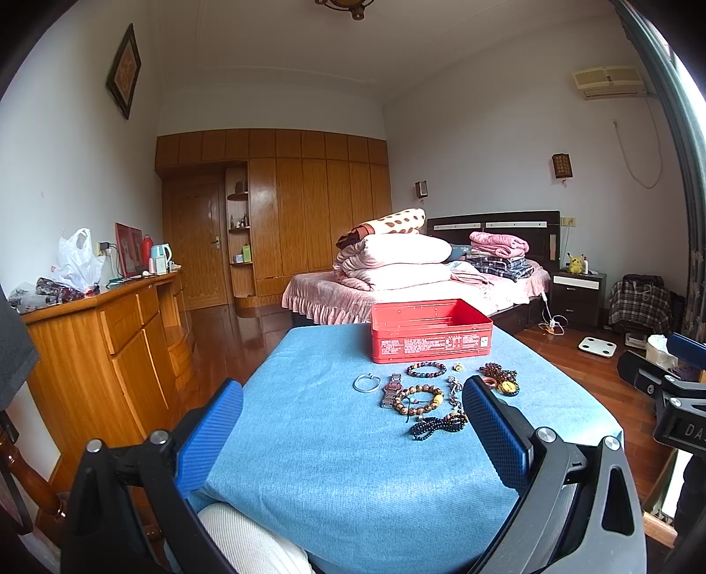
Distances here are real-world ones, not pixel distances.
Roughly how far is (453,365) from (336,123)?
4.259 meters

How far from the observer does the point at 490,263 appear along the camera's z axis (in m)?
1.915

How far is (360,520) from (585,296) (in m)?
2.354

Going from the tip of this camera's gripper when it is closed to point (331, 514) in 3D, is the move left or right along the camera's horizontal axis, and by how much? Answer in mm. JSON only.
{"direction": "left", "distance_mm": 22}

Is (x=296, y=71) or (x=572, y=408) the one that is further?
(x=296, y=71)

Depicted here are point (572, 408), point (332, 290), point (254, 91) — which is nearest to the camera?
point (572, 408)

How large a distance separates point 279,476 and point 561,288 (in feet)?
8.007

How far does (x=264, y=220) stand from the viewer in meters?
3.384

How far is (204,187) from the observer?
10.853 feet

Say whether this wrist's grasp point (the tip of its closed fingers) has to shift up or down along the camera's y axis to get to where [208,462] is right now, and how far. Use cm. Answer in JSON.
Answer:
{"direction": "down", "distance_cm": 2.0}

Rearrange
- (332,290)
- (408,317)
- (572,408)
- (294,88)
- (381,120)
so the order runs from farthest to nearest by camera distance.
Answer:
(381,120) → (294,88) → (332,290) → (408,317) → (572,408)

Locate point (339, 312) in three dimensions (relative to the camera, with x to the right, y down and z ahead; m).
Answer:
(-0.086, 0.071, 1.659)

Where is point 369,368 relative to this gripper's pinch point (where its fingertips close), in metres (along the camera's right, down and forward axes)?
(0.031, 0.092, 0.369)

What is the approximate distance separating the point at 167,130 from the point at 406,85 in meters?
3.655

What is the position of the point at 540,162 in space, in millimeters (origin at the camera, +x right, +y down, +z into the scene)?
(1911, -1411, 1999)

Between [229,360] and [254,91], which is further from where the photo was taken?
[254,91]

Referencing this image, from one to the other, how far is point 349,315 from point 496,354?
3.601 ft

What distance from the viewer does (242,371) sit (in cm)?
165.6

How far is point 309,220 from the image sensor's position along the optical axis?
3.670 m

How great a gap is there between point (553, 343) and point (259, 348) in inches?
90.27

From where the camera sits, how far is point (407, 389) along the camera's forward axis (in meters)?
0.396

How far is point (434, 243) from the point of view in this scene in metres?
1.645

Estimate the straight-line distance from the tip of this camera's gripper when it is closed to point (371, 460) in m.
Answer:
0.196

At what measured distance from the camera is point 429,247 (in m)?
1.616

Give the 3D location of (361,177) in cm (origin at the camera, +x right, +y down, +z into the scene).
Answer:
(12.4, -191.7, 392.6)

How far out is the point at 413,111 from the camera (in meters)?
3.341

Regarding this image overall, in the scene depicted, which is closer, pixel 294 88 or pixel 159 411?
pixel 159 411
